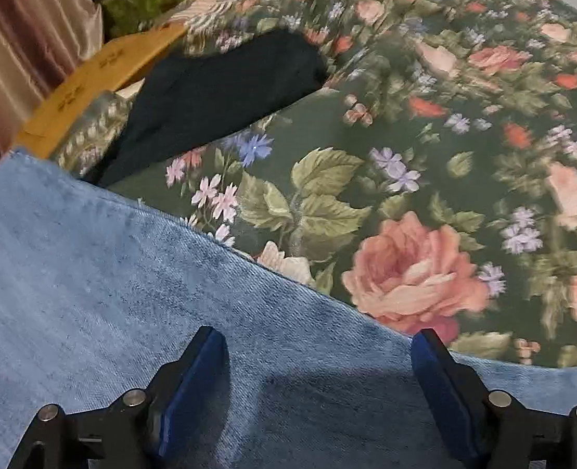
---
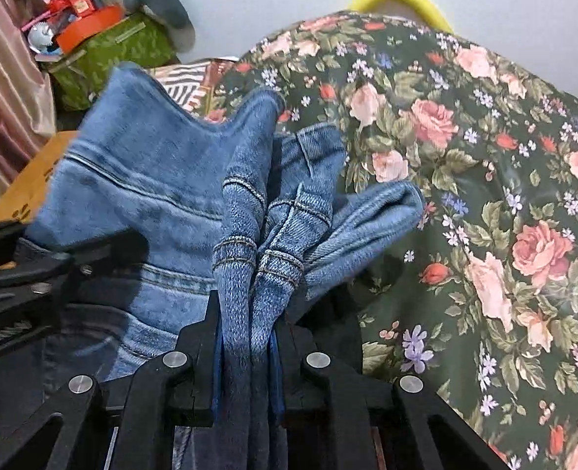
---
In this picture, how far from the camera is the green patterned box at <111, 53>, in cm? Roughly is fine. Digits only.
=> 89
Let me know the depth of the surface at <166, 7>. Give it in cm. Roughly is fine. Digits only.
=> 93
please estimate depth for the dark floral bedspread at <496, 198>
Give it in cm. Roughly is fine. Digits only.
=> 22
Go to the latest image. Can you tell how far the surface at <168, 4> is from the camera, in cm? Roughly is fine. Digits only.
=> 92
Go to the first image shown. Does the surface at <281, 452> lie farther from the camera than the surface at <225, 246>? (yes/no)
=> no
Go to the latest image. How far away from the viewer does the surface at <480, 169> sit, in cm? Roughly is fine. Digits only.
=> 22
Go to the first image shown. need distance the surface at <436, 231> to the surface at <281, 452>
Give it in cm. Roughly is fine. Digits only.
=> 11
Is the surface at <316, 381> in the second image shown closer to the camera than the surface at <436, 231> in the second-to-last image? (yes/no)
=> yes
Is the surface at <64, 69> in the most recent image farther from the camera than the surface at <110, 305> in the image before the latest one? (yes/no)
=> yes
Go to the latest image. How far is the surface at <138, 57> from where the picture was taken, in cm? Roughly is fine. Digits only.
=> 101
